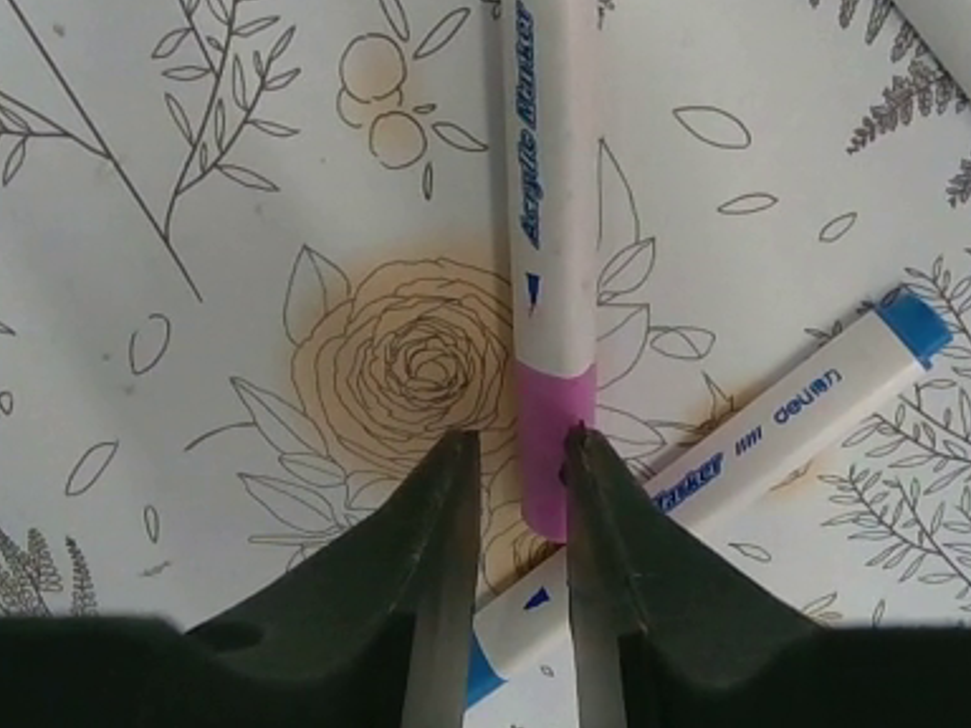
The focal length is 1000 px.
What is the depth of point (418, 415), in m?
0.16
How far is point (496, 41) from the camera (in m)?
0.14
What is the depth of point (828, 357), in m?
0.16
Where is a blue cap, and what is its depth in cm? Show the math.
Location: (909, 314)
Edges: (886, 296), (940, 350)
Size in pixels = √((940 - 886)² + (350 - 296)²) = 76 px
Real size ≈ 1.2 cm
Distance = focal length · real size / size in pixels = 1000 · 1.2 / 76 = 15.8 cm
